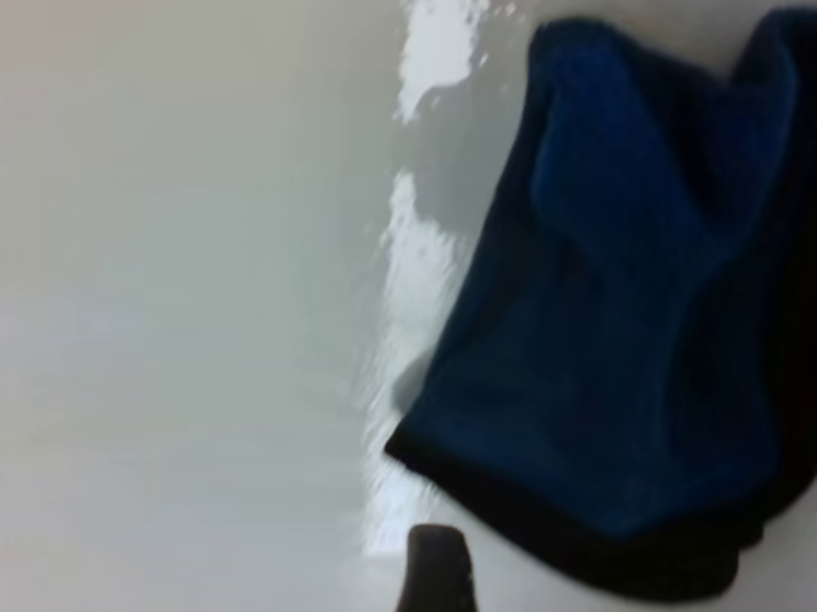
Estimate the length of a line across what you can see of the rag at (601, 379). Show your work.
True size ~ 13.2 cm
Edge pixels: (601, 21), (601, 588)
Size in the image = 588 - 21 = 567 px
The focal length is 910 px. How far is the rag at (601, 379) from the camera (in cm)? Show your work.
Distance from the camera = focal length * true size / size in the image = 910 * 13.2 / 567 = 21.2 cm
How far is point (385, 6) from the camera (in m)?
0.196
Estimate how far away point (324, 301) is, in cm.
22.6
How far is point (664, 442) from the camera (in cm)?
20.6
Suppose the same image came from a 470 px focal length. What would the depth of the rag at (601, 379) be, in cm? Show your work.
Distance from the camera = focal length * true size / size in the image = 470 * 13.2 / 567 = 10.9 cm
